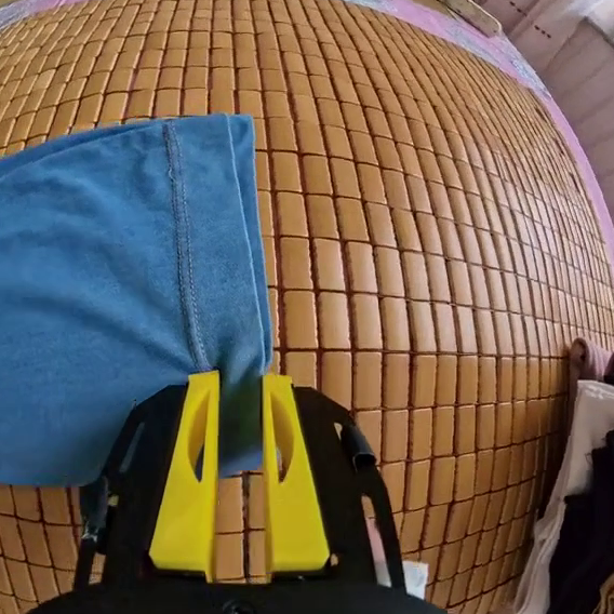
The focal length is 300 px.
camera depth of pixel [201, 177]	17.4 cm
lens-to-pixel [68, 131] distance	17.8 cm
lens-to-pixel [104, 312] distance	13.5 cm
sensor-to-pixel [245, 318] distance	15.4 cm
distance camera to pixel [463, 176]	26.9 cm
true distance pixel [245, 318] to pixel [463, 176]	25.3 cm
